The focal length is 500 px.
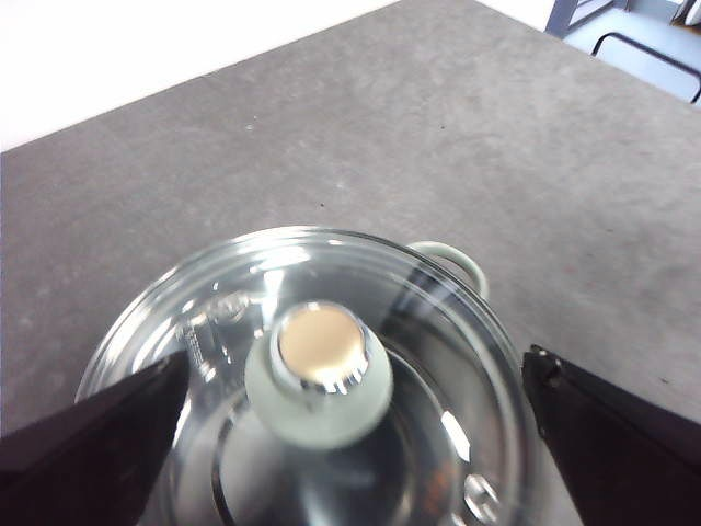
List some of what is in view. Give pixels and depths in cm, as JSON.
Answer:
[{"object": "lid", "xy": [438, 328], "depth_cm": 33.6}, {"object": "knob", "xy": [317, 372], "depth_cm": 22.2}]

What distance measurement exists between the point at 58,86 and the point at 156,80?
0.12m

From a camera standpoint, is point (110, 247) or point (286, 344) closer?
point (286, 344)

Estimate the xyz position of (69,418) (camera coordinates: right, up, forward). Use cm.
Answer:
(-5.3, -2.9, 9.3)

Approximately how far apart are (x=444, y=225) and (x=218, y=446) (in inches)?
13.94

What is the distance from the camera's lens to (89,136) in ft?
1.96

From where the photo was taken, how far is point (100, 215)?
520 mm

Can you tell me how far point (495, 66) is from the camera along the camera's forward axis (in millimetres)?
797

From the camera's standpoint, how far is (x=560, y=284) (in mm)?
516

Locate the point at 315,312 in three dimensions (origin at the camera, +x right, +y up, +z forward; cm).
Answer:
(-2.1, -2.4, 24.0)

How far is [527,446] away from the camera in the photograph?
272 millimetres

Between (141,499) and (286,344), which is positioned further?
(286,344)

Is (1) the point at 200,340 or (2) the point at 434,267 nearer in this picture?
(1) the point at 200,340

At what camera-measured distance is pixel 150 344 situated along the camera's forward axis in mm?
286

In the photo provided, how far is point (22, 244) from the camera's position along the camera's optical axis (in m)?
0.49

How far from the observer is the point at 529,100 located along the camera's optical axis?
0.74m

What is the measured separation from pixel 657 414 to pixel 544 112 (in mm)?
709

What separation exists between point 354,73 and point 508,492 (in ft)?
2.10
